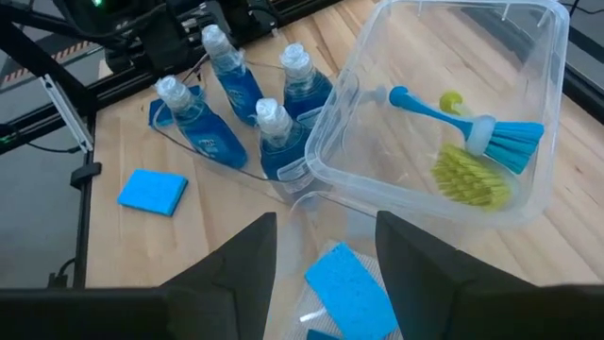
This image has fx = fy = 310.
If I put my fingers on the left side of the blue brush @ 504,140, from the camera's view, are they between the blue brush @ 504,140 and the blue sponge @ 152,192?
yes
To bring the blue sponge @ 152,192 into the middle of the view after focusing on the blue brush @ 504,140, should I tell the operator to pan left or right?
left
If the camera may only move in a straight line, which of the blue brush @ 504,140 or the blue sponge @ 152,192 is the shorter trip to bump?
the blue brush
